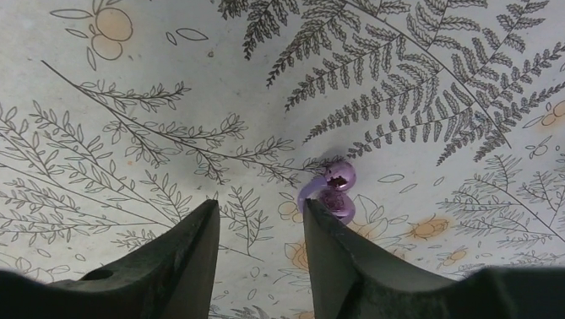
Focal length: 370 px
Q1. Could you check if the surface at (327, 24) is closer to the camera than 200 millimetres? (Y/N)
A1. Y.

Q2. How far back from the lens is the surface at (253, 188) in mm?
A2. 158

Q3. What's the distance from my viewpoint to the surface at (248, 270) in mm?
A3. 201

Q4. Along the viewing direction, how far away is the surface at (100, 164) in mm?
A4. 134

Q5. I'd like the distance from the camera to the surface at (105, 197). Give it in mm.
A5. 145

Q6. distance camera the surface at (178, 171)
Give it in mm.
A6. 144

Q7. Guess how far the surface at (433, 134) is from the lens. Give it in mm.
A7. 156

